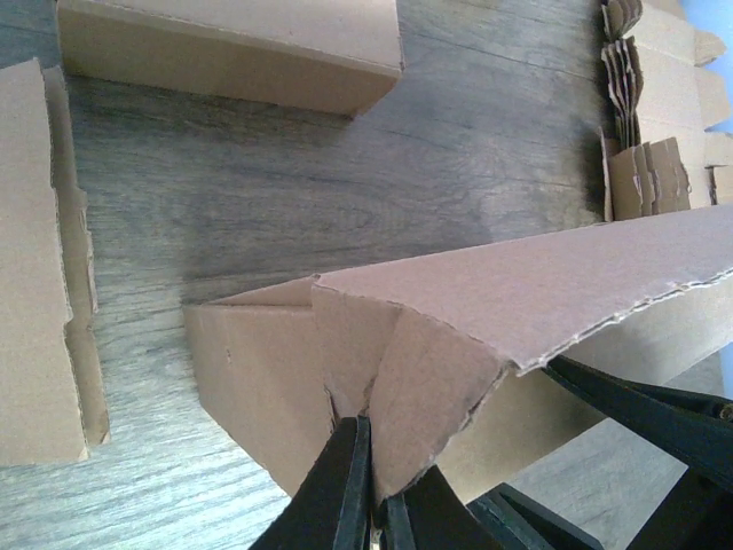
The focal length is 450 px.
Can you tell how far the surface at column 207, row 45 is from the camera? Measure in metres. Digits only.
0.23

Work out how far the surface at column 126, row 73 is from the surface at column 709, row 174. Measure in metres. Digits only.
0.69

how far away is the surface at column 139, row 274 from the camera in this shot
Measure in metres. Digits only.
0.25

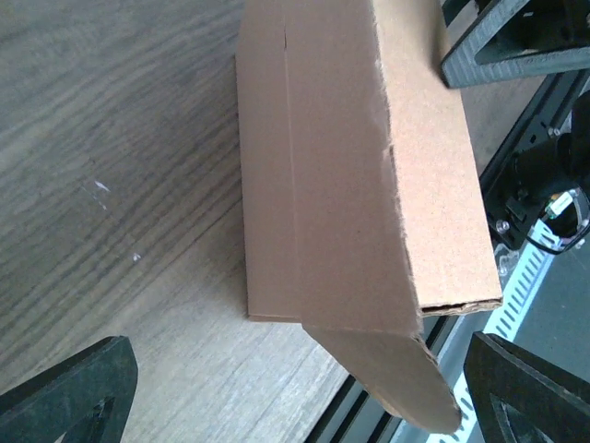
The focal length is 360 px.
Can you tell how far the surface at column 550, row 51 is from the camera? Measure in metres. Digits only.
0.17

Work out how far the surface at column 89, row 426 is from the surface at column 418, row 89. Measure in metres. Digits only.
0.18

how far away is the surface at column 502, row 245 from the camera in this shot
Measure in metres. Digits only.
0.41

